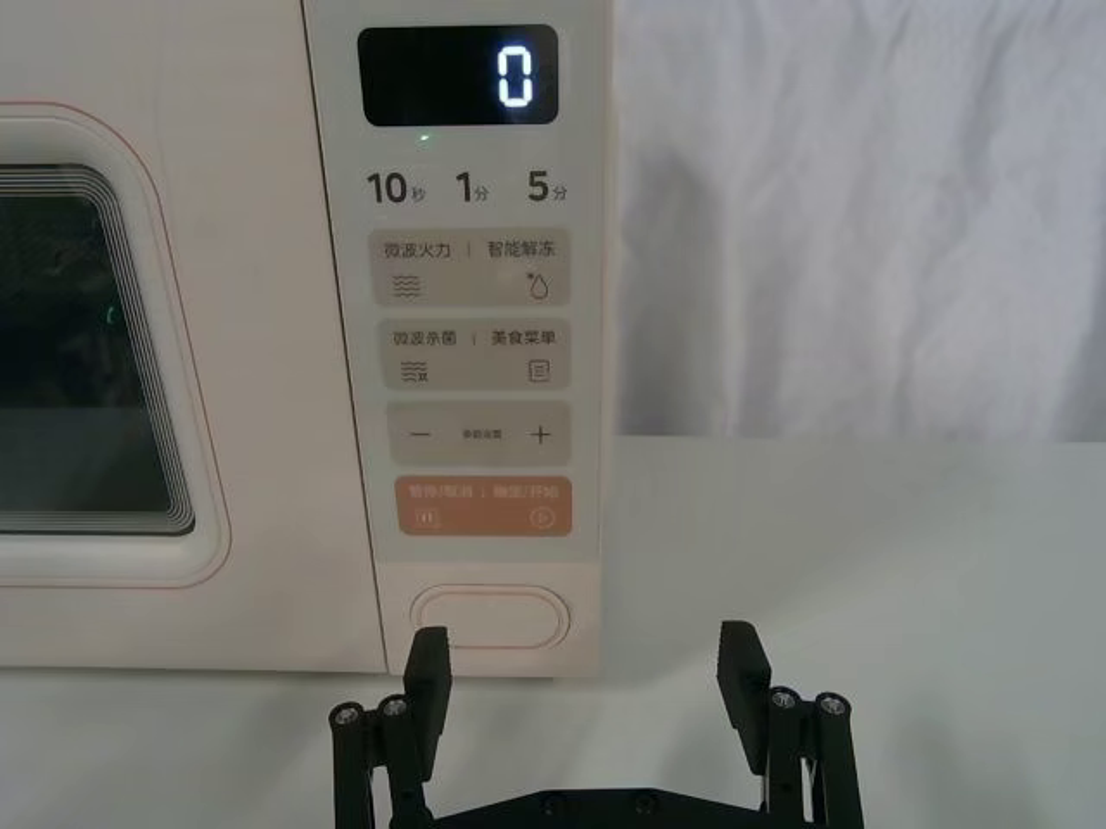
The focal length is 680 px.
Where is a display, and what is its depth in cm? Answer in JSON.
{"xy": [458, 73], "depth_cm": 17.9}
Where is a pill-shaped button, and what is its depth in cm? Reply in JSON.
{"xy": [488, 613], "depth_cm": 24.6}
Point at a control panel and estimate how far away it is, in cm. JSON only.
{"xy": [462, 311], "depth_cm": 20.3}
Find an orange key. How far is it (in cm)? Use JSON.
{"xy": [484, 506], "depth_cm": 22.8}
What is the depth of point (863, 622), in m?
0.306
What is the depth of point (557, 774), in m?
0.234
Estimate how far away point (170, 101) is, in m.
0.184
